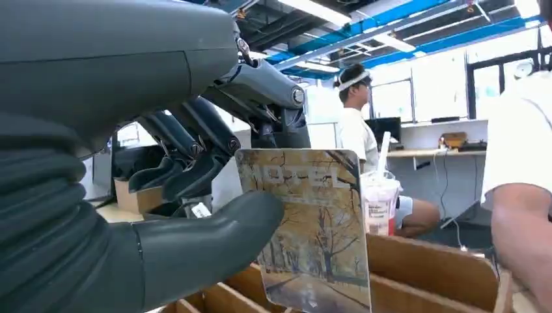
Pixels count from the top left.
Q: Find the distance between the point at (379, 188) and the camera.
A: 16.6 inches, roughly.
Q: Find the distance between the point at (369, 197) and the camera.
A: 16.5 inches, roughly.
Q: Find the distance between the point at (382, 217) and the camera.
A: 16.1 inches, roughly.
